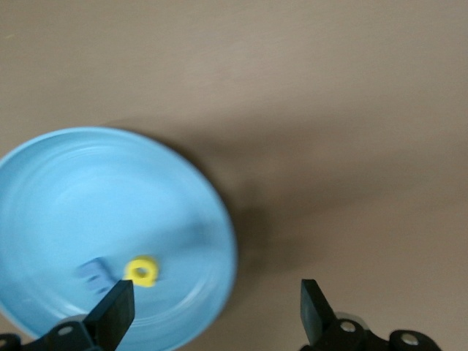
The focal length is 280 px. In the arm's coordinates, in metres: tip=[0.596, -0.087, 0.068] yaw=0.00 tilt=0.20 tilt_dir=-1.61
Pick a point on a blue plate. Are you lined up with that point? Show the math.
Blue plate: pixel (107, 195)
Spot straight below the gripper: (222, 241)
Offset right in the image ≈ -0.090 m
Offset up in the image ≈ 0.033 m
Image right, in the arm's axes = (cos(yaw), sin(yaw)) = (cos(0.00), sin(0.00)) = (1.000, 0.000)
Image up, in the arm's axes = (-sin(yaw), cos(yaw)) = (0.000, 1.000)
Move = offset right × image right + offset up × image up = -0.090 × (1.000, 0.000) + 0.033 × (0.000, 1.000) = (-0.090, 0.033) m
New position = tip + move = (0.596, -0.087) + (-0.090, 0.033) = (0.506, -0.054) m
Length of the move = √((-0.090)² + 0.033²) = 0.096 m
Lined up (within 0.02 m)? 0.096 ≥ 0.02, so no
